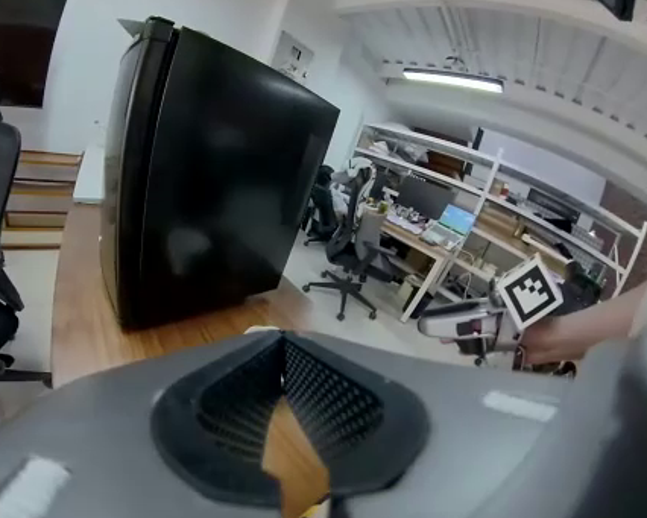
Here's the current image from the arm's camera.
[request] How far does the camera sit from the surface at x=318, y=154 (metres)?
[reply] 0.433 m.
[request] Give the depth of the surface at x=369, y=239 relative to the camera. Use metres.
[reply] 1.731 m.
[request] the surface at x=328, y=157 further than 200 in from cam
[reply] No.
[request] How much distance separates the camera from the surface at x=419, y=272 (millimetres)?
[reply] 2876 mm.
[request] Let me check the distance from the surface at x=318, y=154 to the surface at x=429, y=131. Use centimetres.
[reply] 482.4 cm.
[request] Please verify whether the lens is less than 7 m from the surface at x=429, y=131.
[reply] Yes.
